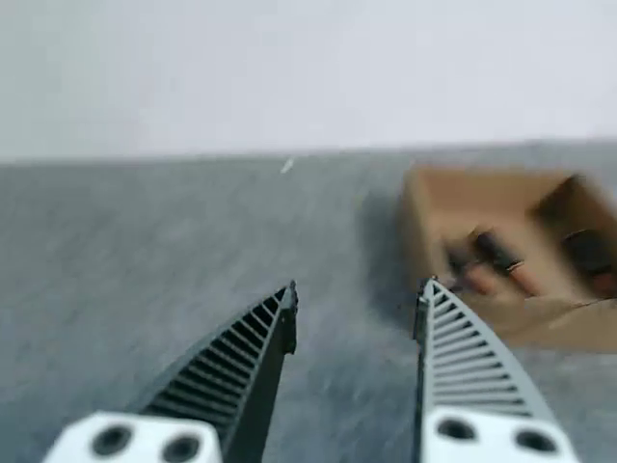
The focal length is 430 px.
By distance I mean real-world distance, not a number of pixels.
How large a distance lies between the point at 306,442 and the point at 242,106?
1.120 feet

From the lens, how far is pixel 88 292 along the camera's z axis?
316 mm

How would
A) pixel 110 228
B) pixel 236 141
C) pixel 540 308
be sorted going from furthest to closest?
pixel 236 141 > pixel 110 228 > pixel 540 308

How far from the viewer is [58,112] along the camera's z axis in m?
0.429

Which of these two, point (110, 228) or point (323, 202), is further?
point (323, 202)

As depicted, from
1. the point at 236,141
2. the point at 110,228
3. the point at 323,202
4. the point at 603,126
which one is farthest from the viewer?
the point at 603,126

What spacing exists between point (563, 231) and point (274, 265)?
0.242 metres

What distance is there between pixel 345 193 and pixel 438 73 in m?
0.174

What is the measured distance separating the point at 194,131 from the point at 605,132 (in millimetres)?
520

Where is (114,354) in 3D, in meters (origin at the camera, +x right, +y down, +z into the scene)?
(-0.122, 0.078, 0.275)

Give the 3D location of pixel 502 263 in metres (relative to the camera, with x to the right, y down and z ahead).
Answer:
(0.145, 0.025, 0.326)

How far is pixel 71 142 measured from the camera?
44.9cm

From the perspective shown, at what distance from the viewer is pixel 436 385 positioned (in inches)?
3.39

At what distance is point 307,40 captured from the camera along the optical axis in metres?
0.437

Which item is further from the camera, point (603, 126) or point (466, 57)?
point (603, 126)

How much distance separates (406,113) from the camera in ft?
1.648

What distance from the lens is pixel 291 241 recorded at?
0.378 meters

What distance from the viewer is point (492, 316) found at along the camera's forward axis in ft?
0.878

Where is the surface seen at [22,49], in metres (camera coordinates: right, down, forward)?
(-0.256, -0.162, 0.389)

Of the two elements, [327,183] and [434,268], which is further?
[327,183]

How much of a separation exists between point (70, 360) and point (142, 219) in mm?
153

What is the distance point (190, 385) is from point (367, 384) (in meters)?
0.195

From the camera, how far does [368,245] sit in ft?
1.238
